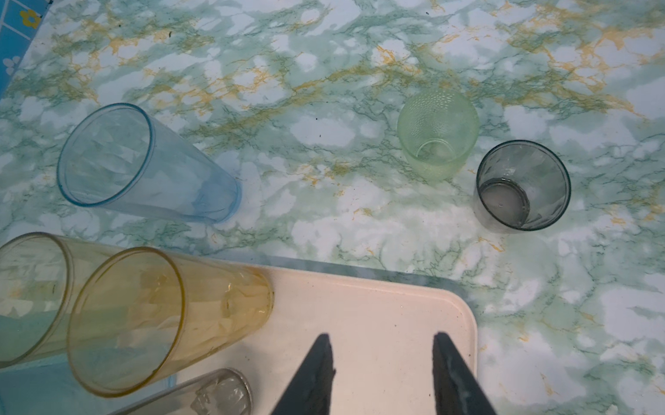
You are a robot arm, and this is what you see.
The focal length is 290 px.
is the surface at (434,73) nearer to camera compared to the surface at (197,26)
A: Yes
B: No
A
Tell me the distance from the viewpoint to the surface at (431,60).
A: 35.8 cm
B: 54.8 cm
A
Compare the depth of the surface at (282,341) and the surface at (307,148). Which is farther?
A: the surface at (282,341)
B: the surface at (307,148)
B
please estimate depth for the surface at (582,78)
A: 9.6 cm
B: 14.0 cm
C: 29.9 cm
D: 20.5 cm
C
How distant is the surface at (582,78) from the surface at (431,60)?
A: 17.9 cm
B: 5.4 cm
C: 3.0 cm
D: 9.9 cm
A
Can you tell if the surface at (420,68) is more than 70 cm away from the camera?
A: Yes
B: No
B
